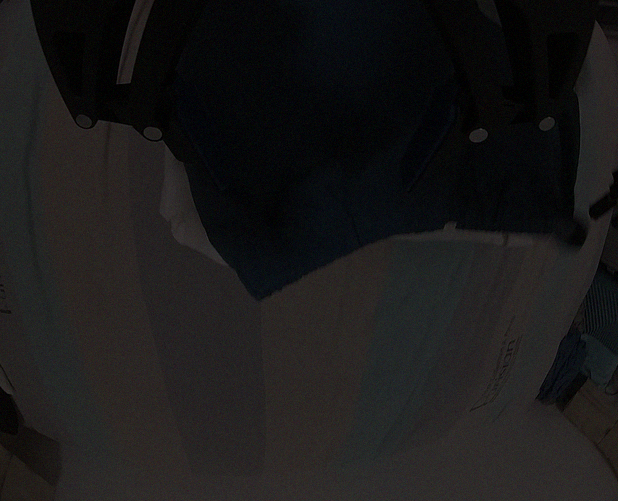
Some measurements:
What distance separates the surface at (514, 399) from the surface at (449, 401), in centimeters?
33.9
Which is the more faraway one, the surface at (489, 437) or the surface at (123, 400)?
surface at (489, 437)
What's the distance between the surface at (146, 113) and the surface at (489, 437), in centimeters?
88.7
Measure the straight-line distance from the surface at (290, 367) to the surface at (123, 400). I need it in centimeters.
27.1
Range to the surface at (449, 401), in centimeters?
41.1
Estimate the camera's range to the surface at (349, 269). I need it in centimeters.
27.0
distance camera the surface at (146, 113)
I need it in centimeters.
6.5
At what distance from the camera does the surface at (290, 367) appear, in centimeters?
31.1
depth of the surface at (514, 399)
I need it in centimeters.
50.1
